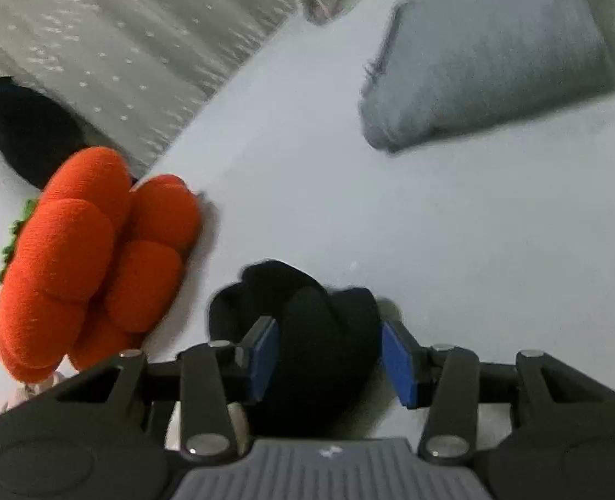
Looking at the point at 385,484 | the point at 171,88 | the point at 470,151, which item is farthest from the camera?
the point at 171,88

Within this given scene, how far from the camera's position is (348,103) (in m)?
0.45

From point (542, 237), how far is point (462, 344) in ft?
0.22

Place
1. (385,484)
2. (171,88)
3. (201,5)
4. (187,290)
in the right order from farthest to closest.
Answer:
1. (171,88)
2. (201,5)
3. (187,290)
4. (385,484)

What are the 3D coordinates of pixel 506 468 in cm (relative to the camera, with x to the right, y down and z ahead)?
(2.8, 3.3, 4.9)

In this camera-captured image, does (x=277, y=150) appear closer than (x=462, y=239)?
No

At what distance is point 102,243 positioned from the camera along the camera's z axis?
16.81 inches

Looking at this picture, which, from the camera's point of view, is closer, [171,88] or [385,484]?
[385,484]

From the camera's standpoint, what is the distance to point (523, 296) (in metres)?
0.17

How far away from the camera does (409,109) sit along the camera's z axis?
0.28m

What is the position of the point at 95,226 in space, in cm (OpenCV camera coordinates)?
(-23.6, -2.4, 41.3)

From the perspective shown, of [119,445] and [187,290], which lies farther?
[187,290]

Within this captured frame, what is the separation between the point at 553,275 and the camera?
0.17 m

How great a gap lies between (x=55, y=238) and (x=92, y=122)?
80.15 inches

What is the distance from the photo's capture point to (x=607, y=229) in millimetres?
153

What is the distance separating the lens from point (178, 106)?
2.07m

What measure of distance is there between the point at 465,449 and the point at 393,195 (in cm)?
25.0

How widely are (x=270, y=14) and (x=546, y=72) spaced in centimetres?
194.8

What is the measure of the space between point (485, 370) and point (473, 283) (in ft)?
0.40

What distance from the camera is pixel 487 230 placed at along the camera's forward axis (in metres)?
0.21

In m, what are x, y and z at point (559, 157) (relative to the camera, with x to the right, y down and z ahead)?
(0.141, -0.051, 0.195)

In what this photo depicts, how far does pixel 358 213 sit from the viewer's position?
1.020 feet

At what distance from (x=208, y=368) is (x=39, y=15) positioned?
2.41 m
